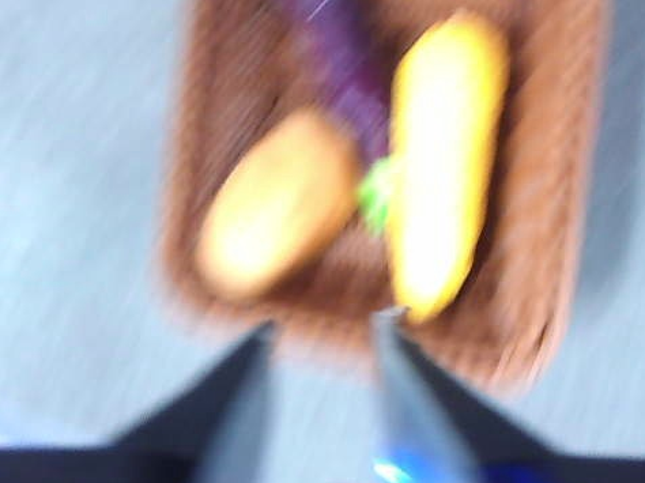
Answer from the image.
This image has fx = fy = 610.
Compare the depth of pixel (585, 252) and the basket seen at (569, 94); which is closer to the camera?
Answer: basket seen at (569, 94)
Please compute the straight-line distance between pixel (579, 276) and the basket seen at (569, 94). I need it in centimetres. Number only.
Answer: 9.6
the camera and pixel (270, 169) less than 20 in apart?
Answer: Yes
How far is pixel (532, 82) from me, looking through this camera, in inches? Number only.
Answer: 10.9
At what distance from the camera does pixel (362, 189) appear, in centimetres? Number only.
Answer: 29.4
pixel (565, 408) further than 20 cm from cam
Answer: Yes
